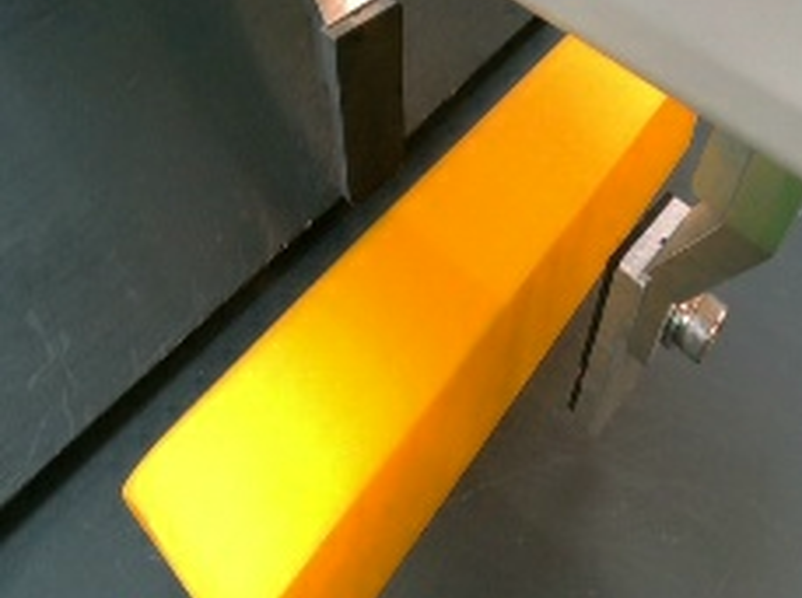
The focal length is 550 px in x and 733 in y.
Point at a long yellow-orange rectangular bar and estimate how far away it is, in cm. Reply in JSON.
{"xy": [292, 494], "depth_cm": 10.1}
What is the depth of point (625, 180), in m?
0.159
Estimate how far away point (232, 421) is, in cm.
10.9
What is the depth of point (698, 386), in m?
0.156
